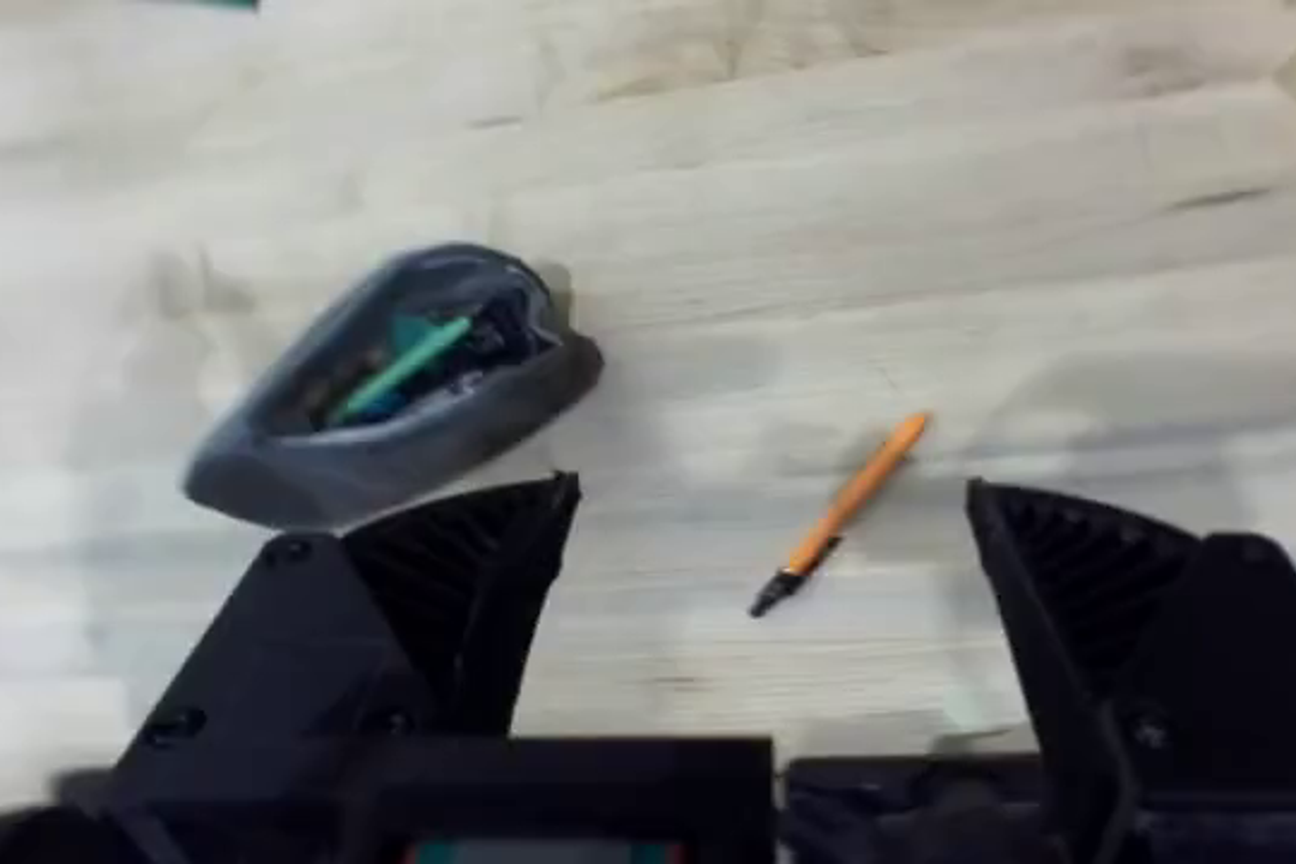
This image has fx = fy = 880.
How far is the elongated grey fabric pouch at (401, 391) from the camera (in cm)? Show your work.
Real span: about 22.0 cm
Endpoints: (236, 515), (543, 285)
Span in the image = sqrt((543 - 236)^2 + (515 - 285)^2) = 384 px
Distance = focal length * real span / span in the image = 880 * 22.0 / 384 = 50.4 cm
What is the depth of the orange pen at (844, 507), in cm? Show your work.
Real span: about 14.1 cm
Endpoints: (759, 615), (919, 414)
Span in the image = sqrt((919 - 759)^2 + (615 - 414)^2) = 257 px
Distance = focal length * real span / span in the image = 880 * 14.1 / 257 = 48.3 cm
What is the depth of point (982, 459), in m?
0.467
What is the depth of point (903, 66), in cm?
47.8
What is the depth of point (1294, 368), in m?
0.435
